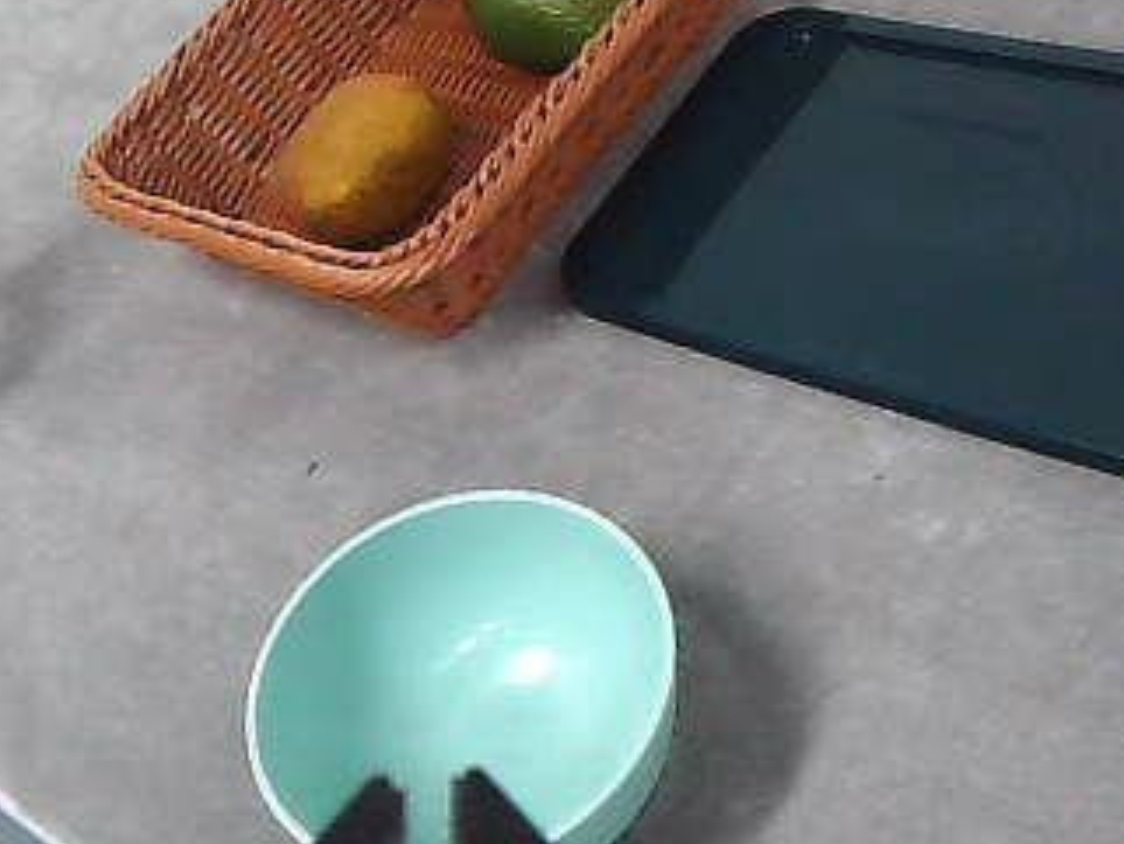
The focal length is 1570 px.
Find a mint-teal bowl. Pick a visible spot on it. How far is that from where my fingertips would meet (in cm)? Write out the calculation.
Where the fingertips would meet: at (433, 826), depth ≈ 12.3 cm
Mint-teal bowl: at (488, 628), depth ≈ 47.2 cm
Forward = object depth - fingertip depth = 47.2 - 12.3 = 34.9 cm
Right of the fingertips ≈ 1.9 cm
Down from the fingertips ≈ 2.5 cm
Distance = √(forward² + right² + down²) = √(34.9² + 1.9² + 2.5²) = 35.0 cm
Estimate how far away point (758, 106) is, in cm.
59.6
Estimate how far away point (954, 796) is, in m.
0.410
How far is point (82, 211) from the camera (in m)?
0.712
